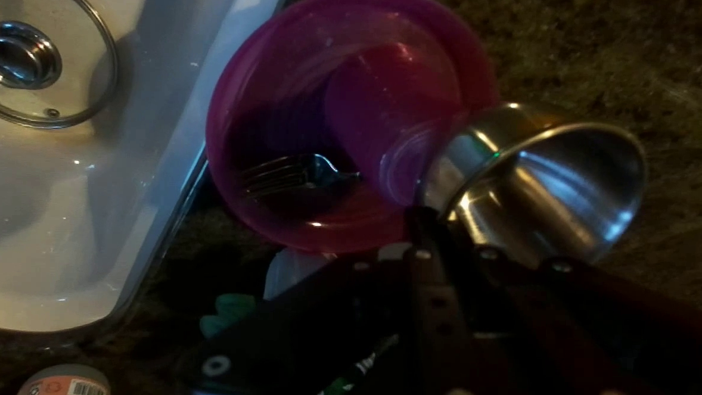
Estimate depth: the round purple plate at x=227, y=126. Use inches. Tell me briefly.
It's about 10.2 inches away.
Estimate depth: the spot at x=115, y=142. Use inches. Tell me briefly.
It's about 18.1 inches away.
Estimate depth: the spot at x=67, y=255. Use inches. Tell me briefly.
It's about 16.3 inches away.
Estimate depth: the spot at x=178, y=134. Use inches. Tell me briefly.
It's about 12.3 inches away.
